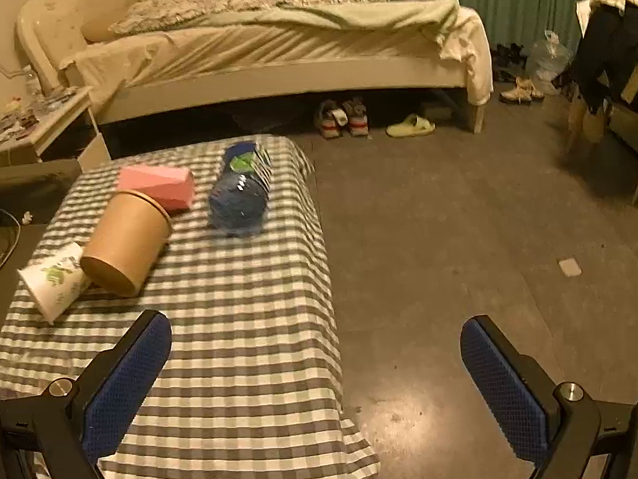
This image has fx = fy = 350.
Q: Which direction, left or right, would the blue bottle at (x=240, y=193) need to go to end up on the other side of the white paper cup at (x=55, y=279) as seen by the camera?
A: left
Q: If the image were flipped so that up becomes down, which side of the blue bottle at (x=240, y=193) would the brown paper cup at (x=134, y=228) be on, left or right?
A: left
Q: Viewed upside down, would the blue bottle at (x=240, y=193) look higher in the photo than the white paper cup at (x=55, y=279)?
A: no
